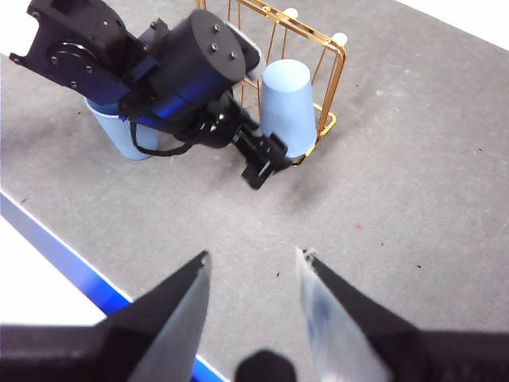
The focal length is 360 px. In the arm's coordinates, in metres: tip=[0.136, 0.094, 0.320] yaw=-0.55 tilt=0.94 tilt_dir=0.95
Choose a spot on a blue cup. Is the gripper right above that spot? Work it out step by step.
Blue cup: pixel (287, 91)
Where the gripper would land: (230, 364)
Offset right in the picture ≈ 0.045 m
Offset up in the picture ≈ 0.261 m
Picture right, in the arm's axes = (cos(yaw), sin(yaw)) = (cos(-0.55), sin(-0.55)) = (0.853, -0.523)
Picture up, in the arm's axes = (-sin(yaw), cos(yaw)) = (0.523, 0.853)
Move = offset right × picture right + offset up × picture up = 0.045 × (0.853, -0.523) + 0.261 × (0.523, 0.853) = (0.175, 0.199) m
Target = tip + move = (0.136, 0.094) + (0.175, 0.199) = (0.311, 0.293) m
Distance to move = √(0.175² + 0.199²) = 0.265 m
Lined up (within 0.02 m)? 0.265 ≥ 0.02, so no
